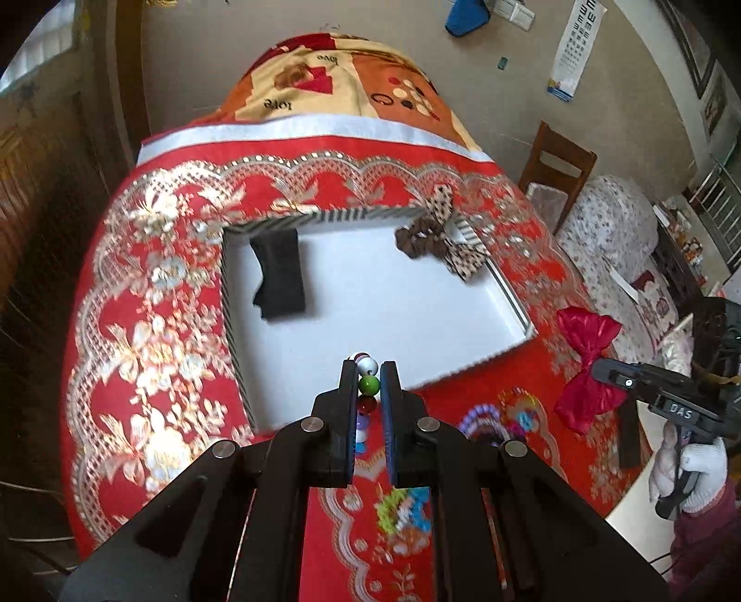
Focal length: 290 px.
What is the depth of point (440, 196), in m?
0.359
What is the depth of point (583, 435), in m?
0.281
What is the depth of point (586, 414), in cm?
16.3
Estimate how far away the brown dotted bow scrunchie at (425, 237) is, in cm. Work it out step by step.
Actual size ≈ 10.2 cm
Opposite edges: (421, 215), (479, 268)
Apparent size = √((479 - 421)² + (268 - 215)²) = 79 px
Depth = focal length × actual size / apparent size = 290 × 10.2 / 79 = 37.4 cm
